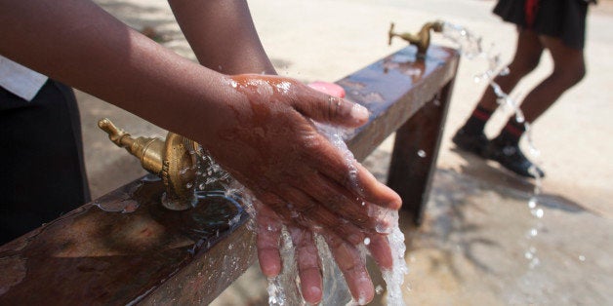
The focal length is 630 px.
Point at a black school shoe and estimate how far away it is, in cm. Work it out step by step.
Location: (511, 158)
Opposite edges: (489, 144), (544, 176)
Apparent size = √((544 - 489)² + (176 - 144)²) = 64 px
True size ≈ 20.0 cm
Depth = focal length · true size / apparent size = 630 · 20.0 / 64 = 196.9 cm
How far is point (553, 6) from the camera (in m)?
1.78
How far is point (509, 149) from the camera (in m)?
1.98
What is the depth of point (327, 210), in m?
0.77
